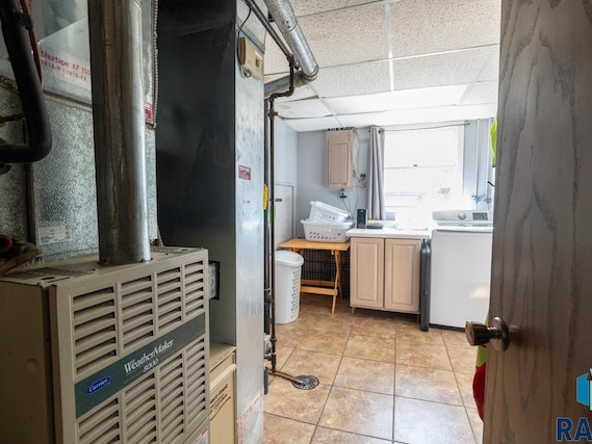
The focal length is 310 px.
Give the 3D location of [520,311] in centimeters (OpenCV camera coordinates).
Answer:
(47, 18, 64)

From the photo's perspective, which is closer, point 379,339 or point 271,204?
point 271,204

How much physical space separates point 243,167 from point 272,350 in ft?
5.05

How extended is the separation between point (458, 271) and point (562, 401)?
2658mm

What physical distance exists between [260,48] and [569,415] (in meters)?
1.53

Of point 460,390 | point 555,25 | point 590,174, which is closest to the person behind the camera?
point 590,174

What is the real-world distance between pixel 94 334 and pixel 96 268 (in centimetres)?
14

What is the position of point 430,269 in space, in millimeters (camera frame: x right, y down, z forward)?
(1303, 463, 2999)

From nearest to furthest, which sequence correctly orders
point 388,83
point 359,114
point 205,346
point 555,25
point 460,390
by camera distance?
point 555,25 < point 205,346 < point 460,390 < point 388,83 < point 359,114

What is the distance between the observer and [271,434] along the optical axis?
1.71 m

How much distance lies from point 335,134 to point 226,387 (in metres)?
3.49

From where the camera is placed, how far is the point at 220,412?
1161 millimetres

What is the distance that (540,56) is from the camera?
22.6 inches

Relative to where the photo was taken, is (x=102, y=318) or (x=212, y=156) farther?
(x=212, y=156)

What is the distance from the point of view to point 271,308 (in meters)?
2.08

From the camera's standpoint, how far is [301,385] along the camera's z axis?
214 centimetres

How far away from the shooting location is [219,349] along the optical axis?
123 centimetres

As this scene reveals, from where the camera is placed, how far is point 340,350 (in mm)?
2617

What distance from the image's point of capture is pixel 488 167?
3.67m

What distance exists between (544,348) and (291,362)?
7.06 ft

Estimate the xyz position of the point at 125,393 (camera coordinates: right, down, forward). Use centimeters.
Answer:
(-35, 35, 63)

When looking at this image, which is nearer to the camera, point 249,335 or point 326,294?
point 249,335

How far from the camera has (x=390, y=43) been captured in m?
1.98
